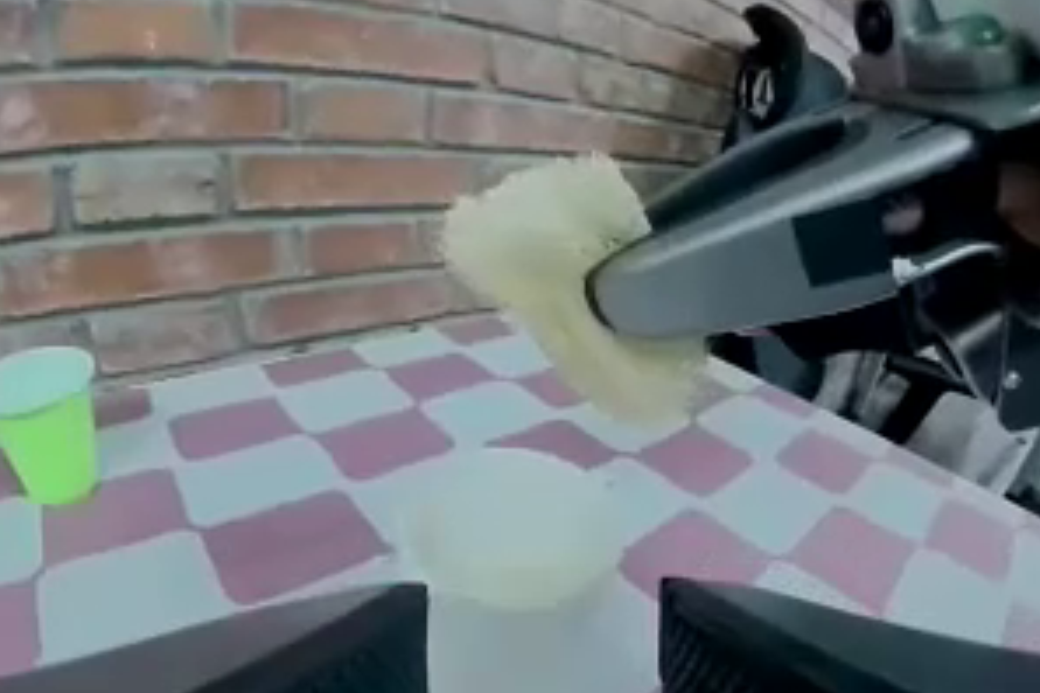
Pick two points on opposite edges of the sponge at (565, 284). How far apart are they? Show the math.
Physical size ≈ 8.1 cm
Endpoints: (517, 173), (625, 420)
Apparent size = √((625 - 517)² + (420 - 173)²) = 270 px
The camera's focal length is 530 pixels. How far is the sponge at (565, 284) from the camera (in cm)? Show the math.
Distance = focal length × physical size / apparent size = 530 × 8.1 / 270 = 15.9 cm
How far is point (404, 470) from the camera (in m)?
0.343
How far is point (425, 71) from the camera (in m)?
0.458
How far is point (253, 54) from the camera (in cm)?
35.5
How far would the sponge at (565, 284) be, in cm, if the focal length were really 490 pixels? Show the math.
Distance = focal length × physical size / apparent size = 490 × 8.1 / 270 = 14.7 cm
